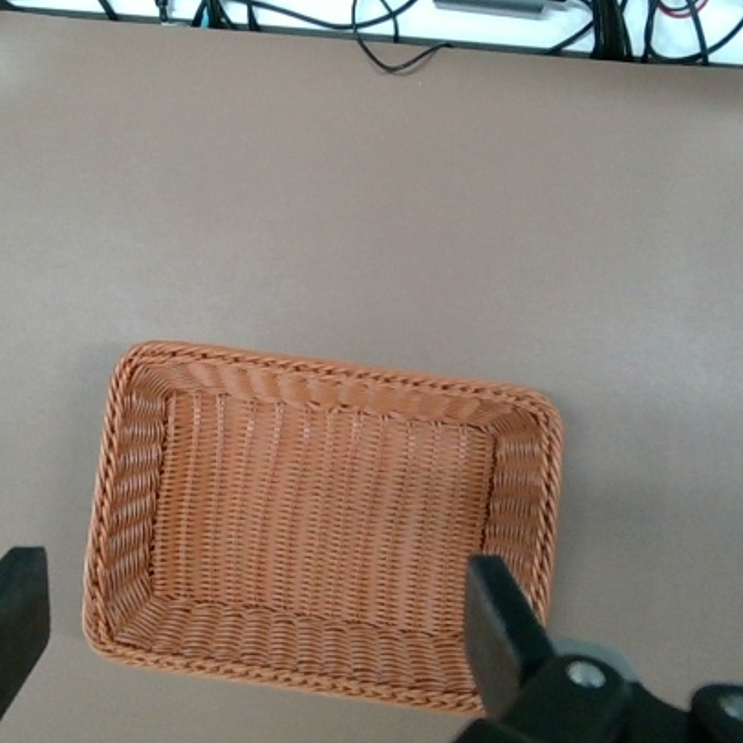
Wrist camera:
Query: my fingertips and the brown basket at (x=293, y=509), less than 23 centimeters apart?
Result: no
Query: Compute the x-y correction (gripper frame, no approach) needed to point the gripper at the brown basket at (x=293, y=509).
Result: 0.3 centimeters to the right, 12.8 centimeters down
